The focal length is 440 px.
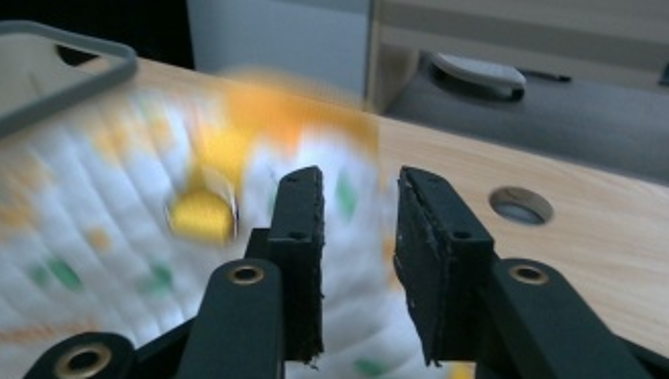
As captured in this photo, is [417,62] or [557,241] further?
[417,62]

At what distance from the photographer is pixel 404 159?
1.329 ft

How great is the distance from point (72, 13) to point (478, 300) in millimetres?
1440

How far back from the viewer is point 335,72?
5.060 ft

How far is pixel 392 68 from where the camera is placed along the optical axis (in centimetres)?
168.9

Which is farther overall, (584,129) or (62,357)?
(584,129)

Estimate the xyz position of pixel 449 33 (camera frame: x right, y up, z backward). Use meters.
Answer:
(0.358, 0.487, -1.376)

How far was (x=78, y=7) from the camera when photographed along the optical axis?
3.911 ft

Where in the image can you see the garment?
[94,239]

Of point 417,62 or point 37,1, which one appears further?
point 417,62

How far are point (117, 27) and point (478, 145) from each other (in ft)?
4.04

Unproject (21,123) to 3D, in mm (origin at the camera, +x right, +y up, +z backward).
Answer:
(-210, 44, -288)

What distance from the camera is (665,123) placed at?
1.72 meters

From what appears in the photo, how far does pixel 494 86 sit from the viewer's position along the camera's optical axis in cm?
179.7

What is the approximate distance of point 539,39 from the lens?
4.216 feet

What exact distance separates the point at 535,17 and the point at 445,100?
58.8 cm

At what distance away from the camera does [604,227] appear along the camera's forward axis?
34.0 centimetres
